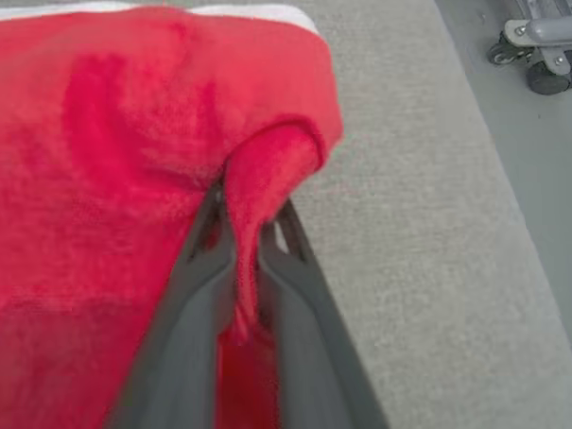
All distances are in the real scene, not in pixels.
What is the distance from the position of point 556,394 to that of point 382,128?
11.2 centimetres

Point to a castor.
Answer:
[547,67]

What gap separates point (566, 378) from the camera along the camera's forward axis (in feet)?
0.583

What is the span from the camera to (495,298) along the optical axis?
0.176 metres

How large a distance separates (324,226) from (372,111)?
5.4 cm

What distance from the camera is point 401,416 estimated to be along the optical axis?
0.150 metres

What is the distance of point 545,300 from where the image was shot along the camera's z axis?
0.607 feet

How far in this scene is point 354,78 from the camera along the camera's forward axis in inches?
7.19

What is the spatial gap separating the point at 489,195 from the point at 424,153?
3.2 cm

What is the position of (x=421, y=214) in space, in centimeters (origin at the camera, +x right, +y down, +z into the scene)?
(5.0, -0.1, 17.5)

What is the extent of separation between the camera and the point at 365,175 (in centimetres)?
17.1

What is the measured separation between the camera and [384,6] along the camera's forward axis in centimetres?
20.6

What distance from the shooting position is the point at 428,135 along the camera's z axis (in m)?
0.190

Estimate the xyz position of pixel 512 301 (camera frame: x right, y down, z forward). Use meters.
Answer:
(0.083, 0.031, 0.178)

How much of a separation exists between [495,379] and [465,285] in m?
0.031

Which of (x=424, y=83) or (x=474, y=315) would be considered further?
(x=424, y=83)
